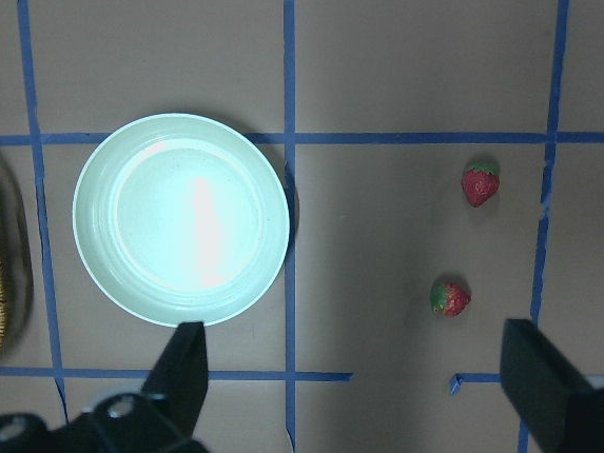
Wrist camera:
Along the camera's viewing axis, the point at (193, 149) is 45.3 cm out.
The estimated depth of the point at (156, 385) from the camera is 11.3 cm.
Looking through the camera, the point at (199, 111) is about 45.3 cm away.
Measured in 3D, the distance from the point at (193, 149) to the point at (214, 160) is 2.2 cm.
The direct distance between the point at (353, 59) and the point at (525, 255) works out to 24.5 cm.
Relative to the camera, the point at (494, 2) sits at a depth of 41.9 cm.
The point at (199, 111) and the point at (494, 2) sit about 27.8 cm from each other.
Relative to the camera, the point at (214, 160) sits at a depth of 45.5 cm.
